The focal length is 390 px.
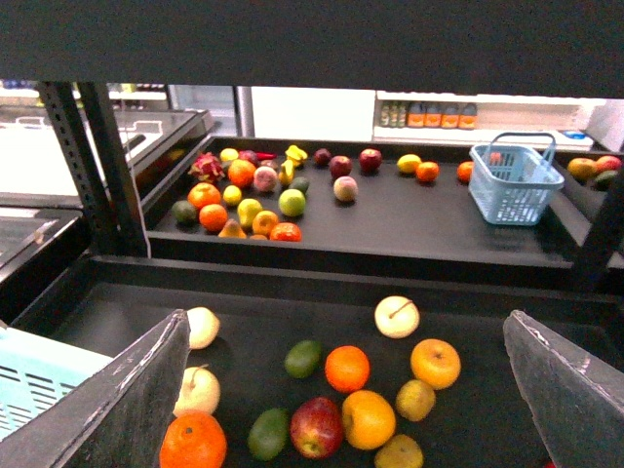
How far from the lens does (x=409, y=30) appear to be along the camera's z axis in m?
0.244

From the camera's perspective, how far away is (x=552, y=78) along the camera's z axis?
25.0cm

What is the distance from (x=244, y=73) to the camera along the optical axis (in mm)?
269

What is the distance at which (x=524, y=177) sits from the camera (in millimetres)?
1348

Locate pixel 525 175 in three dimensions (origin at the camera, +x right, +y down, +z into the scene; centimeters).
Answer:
(74.1, -22.1, 134.1)

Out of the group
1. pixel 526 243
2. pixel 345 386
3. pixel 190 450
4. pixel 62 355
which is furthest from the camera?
pixel 526 243

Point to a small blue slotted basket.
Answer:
[511,180]

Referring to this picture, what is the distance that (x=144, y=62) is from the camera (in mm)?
270

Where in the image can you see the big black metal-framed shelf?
(487,292)

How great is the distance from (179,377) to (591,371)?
8.9 cm

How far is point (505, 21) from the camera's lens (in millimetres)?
235

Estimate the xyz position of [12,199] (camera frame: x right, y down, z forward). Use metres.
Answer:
(-0.770, -0.101, 0.987)

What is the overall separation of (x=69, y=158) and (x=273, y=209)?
620mm

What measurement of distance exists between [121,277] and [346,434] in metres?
0.644

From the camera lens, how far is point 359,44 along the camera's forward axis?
0.825 feet

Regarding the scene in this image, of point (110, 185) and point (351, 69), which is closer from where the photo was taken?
point (351, 69)

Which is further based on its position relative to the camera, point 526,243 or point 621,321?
point 526,243

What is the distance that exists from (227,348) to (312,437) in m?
0.276

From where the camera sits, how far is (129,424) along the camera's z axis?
7.3 centimetres
